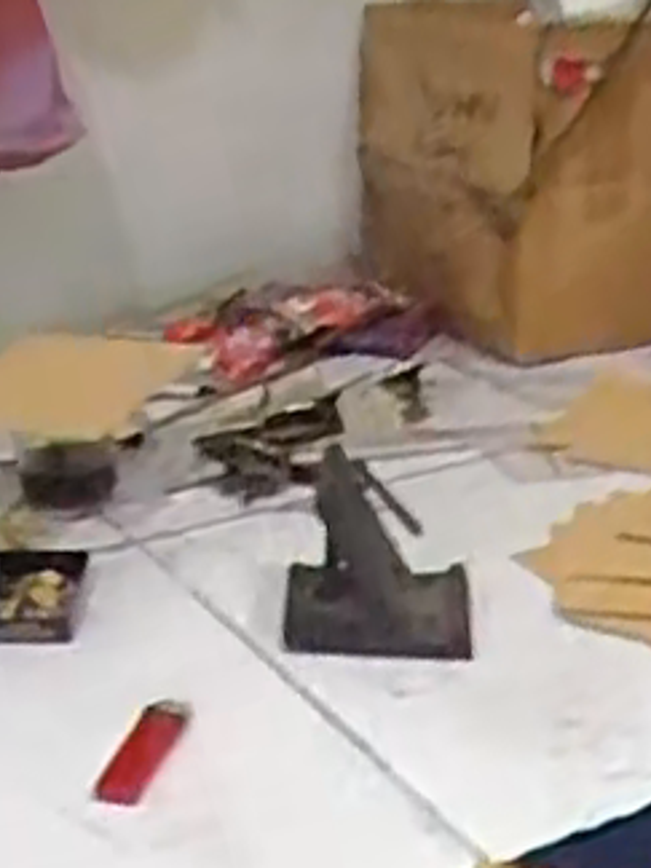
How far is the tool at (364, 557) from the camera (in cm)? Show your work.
Edges: (336, 444), (336, 654)
Physical size across the line of sight ~ 13.6 cm
Size in pixels = 654 - 444 = 210 px
Focal length ~ 1490 px
Depth = focal length * physical size / size in pixels = 1490 * 13.6 / 210 = 96.5 cm
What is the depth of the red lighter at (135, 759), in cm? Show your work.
Edges: (176, 700), (109, 804)
Physical size across the line of sight ~ 6.3 cm
Size in pixels = sqrt((176 - 109)**2 + (804 - 700)**2) = 124 px
Depth = focal length * physical size / size in pixels = 1490 * 6.3 / 124 = 75.7 cm
